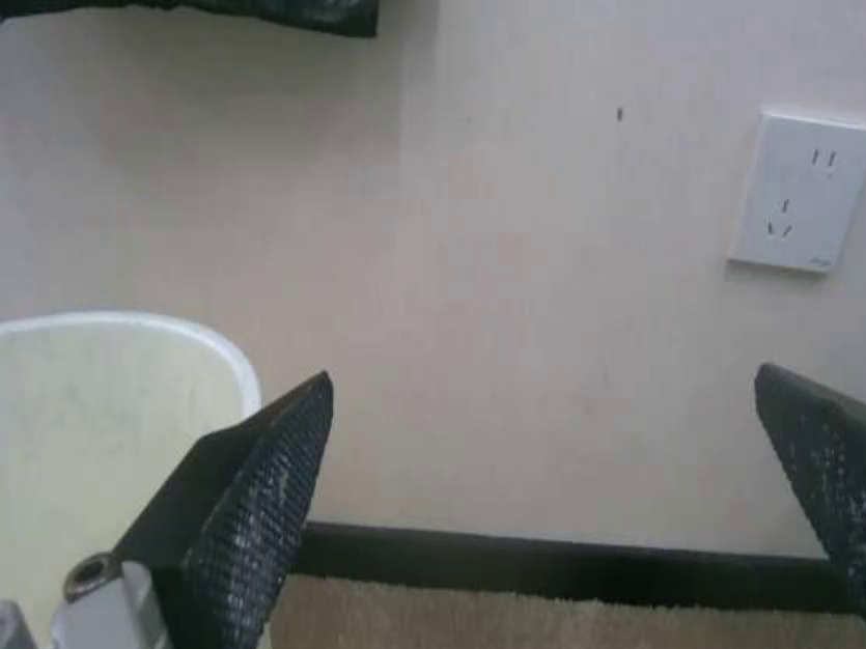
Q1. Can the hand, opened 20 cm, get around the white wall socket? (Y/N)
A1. Y

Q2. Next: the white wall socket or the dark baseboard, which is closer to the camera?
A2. the white wall socket

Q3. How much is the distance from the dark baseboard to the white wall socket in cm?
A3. 35 cm

